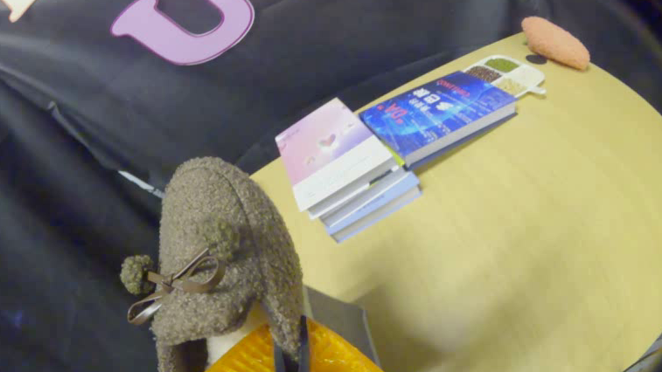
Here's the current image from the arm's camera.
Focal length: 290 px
- What's the depth of point (x=337, y=76) in this frame (millimeters)? Number only.
= 743
- What's nearer the camera in this picture, the blue book @ (x=436, y=114) or the table @ (x=541, y=240)?
= table
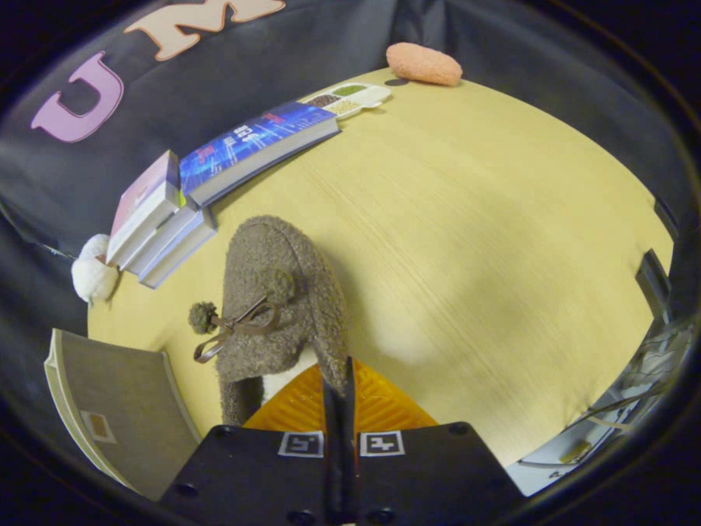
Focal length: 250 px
- What's the depth of the wooden table @ (x=499, y=251) in this frame (millimeters)? Number only.
= 221
- What's nearer the camera in this picture, the white compartment tray @ (x=352, y=98) or point (x=336, y=208)?
= point (x=336, y=208)
